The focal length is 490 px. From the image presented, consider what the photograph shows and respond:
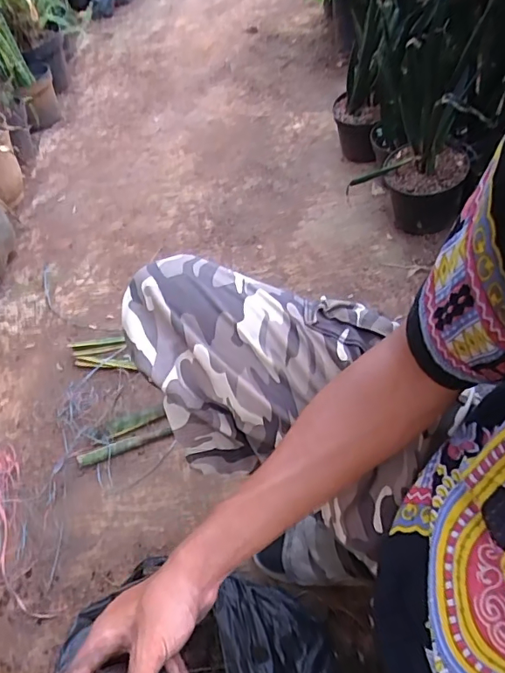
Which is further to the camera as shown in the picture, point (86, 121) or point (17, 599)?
point (86, 121)

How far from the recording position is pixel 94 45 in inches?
64.09

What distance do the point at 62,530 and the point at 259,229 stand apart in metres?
0.643

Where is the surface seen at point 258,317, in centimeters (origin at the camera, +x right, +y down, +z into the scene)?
(0.5, -1.7, 45.7)

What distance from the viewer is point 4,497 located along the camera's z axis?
695mm

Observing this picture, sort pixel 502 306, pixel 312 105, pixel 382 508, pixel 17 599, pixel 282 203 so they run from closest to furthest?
1. pixel 502 306
2. pixel 382 508
3. pixel 17 599
4. pixel 282 203
5. pixel 312 105

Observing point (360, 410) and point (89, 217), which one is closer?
point (360, 410)

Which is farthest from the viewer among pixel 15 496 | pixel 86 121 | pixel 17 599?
pixel 86 121

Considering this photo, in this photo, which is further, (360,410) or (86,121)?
(86,121)

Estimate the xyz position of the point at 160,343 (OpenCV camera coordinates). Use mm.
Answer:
(-84, 7, 451)

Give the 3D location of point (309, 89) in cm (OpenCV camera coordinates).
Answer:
(14.8, -64.0, 127.9)

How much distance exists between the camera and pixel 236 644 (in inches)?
19.65

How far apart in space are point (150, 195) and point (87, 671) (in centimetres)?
94.8

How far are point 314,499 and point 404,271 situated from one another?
58.0 cm

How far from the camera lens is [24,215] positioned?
1.124 m

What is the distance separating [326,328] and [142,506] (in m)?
0.403

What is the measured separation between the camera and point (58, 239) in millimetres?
1083

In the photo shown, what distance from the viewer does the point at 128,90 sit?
143.5 centimetres

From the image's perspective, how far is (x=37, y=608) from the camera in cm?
62.9

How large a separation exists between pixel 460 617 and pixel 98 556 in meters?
0.477

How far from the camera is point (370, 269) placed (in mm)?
887

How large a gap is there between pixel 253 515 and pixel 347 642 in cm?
29.9

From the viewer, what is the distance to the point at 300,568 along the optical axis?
584 millimetres
